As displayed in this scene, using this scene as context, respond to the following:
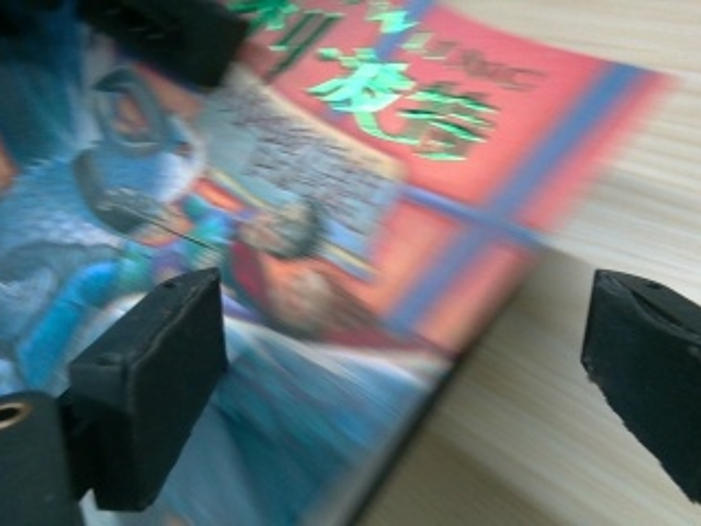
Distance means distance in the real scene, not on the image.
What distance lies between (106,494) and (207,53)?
110mm

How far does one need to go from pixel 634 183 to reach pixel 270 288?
138 mm

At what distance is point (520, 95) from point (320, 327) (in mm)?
79

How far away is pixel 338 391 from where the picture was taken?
0.347 feet

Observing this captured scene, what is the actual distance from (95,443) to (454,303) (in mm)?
71

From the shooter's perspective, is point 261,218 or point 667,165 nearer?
point 261,218

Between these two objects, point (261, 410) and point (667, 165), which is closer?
point (261, 410)

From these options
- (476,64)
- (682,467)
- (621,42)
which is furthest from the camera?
(621,42)

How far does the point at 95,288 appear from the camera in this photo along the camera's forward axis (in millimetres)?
146

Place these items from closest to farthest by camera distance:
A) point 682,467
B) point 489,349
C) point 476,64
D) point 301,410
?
point 682,467
point 301,410
point 476,64
point 489,349

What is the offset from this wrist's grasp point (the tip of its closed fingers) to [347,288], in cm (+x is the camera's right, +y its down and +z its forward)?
(-1.3, 0.0, 0.3)

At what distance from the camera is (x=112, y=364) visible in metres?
0.063

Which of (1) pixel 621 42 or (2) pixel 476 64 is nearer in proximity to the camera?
(2) pixel 476 64

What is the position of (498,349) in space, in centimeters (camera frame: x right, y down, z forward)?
(4.9, 2.8, 15.5)

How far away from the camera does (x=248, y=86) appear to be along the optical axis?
0.147 m

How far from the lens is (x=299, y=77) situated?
0.484 feet

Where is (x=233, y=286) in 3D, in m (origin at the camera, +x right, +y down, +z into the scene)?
(-0.031, 0.006, 0.128)

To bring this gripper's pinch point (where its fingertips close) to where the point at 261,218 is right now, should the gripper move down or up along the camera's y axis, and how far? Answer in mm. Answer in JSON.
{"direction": "up", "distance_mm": 19}

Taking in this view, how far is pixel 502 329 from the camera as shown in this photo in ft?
0.519

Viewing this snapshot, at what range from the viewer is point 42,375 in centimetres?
14.3

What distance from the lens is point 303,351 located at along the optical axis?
11.3cm

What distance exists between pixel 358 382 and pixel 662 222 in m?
0.126

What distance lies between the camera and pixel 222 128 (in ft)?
0.477

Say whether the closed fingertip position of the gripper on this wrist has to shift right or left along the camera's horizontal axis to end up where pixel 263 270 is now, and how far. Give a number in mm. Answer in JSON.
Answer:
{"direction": "left", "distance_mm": 34}

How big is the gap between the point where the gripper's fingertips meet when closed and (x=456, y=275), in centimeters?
1.4

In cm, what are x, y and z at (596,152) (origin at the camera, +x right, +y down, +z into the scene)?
(5.7, -2.5, 10.7)
